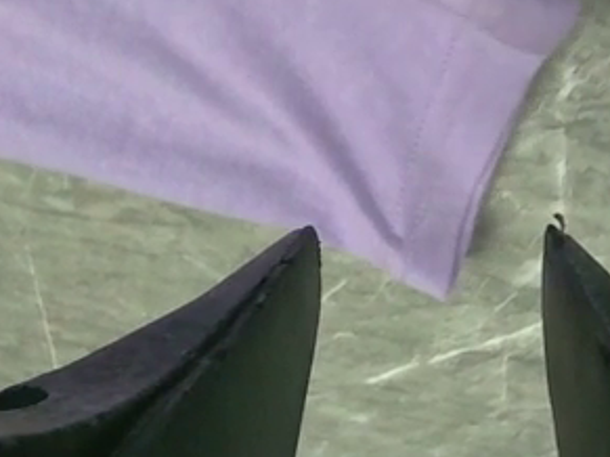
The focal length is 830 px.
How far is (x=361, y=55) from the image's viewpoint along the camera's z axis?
0.20m

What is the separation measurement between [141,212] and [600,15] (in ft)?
0.51

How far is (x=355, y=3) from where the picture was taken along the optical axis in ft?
0.64

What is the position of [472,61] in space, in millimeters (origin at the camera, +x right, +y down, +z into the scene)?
(39, -39, 188)

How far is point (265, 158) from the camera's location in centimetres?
23.6

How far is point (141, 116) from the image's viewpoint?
239mm

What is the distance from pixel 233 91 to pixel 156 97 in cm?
2.3

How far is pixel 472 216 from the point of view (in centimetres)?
23.3

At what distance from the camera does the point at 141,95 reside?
23.3 cm

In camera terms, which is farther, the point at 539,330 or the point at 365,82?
the point at 539,330

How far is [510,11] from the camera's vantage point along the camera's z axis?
170 millimetres

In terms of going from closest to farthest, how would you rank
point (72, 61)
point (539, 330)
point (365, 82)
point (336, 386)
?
point (365, 82)
point (72, 61)
point (539, 330)
point (336, 386)

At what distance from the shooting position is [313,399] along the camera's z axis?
33.1 cm

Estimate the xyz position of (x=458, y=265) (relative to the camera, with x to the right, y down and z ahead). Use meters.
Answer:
(0.046, 0.011, 0.246)

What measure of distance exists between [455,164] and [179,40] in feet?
0.26

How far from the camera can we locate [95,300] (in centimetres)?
31.5

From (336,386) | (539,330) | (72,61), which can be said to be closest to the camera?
(72,61)

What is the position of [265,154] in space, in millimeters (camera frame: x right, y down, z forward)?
(-11, -21, 234)

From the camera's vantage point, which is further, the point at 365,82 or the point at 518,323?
the point at 518,323

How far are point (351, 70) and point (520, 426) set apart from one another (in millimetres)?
171

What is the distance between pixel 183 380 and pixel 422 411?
0.25m

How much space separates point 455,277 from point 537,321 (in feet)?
0.12
